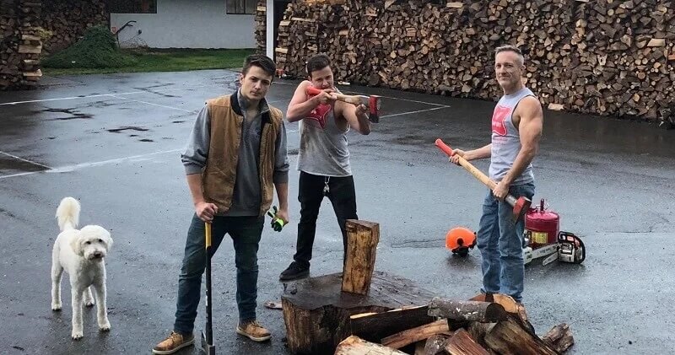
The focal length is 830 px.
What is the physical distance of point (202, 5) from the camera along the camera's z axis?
3697 cm

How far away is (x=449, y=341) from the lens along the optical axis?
14.4 feet

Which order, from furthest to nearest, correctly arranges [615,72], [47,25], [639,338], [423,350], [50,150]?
1. [47,25]
2. [615,72]
3. [50,150]
4. [639,338]
5. [423,350]

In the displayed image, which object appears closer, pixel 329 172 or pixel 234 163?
pixel 234 163

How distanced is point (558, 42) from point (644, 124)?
2.86 metres

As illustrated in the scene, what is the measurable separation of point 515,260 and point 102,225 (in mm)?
4542

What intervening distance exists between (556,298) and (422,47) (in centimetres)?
1457

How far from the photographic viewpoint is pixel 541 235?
7.23m

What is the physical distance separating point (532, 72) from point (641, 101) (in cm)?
272

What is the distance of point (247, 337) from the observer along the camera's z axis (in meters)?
5.59

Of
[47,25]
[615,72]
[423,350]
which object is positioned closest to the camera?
[423,350]

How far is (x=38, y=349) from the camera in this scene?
5363mm

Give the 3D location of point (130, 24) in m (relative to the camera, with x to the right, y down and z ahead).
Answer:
(-8.82, -6.54, 35.47)

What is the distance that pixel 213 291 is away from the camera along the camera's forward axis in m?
6.50

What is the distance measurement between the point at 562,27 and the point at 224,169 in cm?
1386

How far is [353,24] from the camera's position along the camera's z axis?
22188 millimetres

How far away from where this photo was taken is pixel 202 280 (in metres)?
6.80

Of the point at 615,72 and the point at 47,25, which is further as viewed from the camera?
the point at 47,25

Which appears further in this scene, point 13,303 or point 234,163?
point 13,303

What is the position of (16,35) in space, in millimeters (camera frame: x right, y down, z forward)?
(-7863, -3472, 20406)

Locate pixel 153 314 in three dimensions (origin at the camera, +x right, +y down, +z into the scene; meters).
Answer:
(-1.33, 0.99, 6.02)

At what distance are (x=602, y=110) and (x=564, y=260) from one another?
1037cm

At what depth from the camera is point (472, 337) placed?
4625mm
